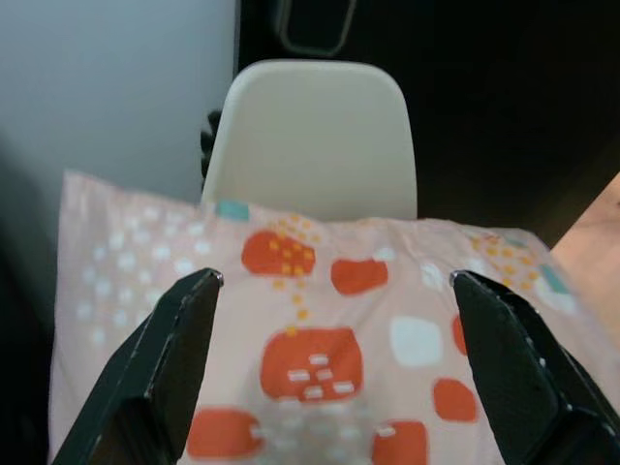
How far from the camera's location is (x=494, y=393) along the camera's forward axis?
3.39 inches

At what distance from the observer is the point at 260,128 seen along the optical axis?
43.1 cm

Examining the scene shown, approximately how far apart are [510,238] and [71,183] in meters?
0.535

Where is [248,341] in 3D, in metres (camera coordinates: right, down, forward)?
(-0.054, 0.093, 0.332)

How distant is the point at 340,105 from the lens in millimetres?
463

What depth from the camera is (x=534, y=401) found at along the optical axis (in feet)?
0.235

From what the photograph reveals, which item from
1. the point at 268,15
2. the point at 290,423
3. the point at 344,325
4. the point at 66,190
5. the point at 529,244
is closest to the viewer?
the point at 290,423

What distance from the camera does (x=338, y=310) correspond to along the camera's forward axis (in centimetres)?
36.4

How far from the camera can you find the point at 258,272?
0.365 meters

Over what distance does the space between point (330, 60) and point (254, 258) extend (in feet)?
0.873

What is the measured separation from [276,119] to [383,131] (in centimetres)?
14.1

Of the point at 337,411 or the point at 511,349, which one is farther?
the point at 337,411

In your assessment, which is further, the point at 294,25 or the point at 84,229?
the point at 294,25

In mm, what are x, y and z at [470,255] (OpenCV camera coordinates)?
(188, 28, 469)

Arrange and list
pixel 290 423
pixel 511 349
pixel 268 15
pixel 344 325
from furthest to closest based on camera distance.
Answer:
pixel 268 15 > pixel 344 325 > pixel 290 423 > pixel 511 349

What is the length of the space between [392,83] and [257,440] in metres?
0.408

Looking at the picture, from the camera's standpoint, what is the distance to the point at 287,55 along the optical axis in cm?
46.1

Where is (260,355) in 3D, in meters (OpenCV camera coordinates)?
(-0.043, 0.103, 0.329)

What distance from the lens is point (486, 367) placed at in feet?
0.296

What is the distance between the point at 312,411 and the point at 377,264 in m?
0.160

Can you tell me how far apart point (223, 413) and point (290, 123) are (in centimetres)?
30.1

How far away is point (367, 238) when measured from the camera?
0.449m

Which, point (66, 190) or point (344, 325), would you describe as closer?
point (344, 325)
